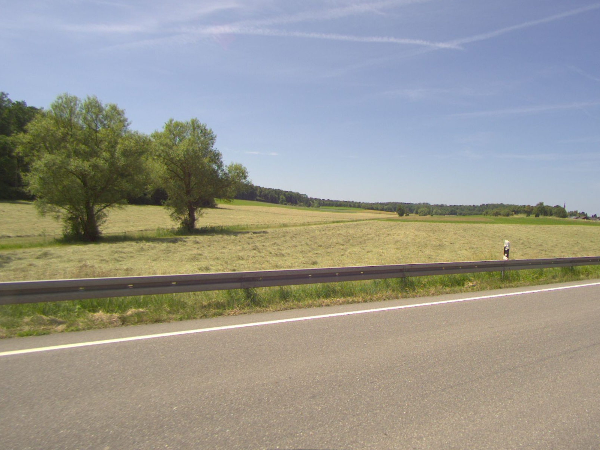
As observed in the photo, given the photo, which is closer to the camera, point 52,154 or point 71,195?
point 52,154

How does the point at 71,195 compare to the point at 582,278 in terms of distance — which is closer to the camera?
the point at 582,278

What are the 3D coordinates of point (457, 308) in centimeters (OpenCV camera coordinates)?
(299, 153, 694)

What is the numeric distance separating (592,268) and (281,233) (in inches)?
1418

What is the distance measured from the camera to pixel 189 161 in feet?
149

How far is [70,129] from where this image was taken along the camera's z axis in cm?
3183

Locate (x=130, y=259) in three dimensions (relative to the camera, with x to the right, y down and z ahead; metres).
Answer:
(-9.73, 1.91, 21.45)

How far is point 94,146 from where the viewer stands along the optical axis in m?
32.0

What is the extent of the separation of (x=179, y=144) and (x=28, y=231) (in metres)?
16.7

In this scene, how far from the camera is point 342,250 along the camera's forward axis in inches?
1238

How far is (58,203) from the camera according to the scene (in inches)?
1221

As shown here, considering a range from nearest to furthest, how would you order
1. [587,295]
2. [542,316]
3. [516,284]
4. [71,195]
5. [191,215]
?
[542,316] < [587,295] < [516,284] < [71,195] < [191,215]

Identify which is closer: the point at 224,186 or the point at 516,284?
the point at 516,284

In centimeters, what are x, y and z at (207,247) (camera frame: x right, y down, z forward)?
(-732, 170, 2929)

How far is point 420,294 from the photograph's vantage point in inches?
324

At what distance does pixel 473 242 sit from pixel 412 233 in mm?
14462

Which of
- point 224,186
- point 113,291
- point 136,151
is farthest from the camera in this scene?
point 224,186

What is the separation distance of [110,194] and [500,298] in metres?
35.2

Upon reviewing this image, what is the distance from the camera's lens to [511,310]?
685cm

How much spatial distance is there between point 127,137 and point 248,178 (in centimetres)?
2006

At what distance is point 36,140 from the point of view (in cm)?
3134

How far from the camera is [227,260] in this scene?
23.1 meters

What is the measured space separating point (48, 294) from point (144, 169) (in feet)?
112
